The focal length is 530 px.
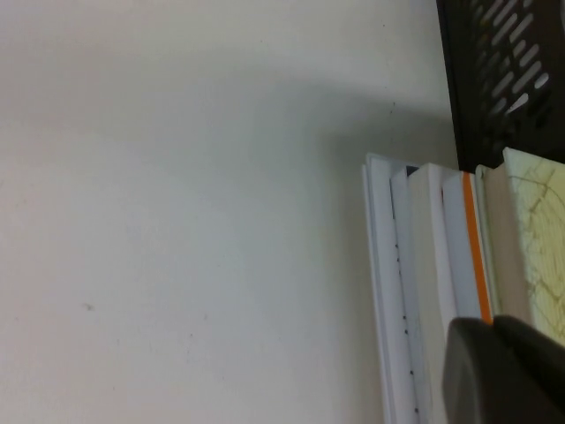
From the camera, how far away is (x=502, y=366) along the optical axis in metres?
0.09

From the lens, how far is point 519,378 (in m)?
0.09

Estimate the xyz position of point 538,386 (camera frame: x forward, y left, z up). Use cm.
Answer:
(8.6, -4.2, -2.7)

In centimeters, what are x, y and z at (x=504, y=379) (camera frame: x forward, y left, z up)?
(8.4, -3.5, -2.5)

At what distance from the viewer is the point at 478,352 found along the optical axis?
0.09 metres

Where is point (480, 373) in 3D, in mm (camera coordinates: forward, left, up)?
(88, -33, -25)

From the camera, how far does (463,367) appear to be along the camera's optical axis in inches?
3.94

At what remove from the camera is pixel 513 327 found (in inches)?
4.18

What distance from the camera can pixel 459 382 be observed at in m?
0.10

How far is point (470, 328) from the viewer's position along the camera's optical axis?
105mm

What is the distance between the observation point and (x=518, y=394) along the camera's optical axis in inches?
3.15

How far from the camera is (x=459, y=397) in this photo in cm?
10.4
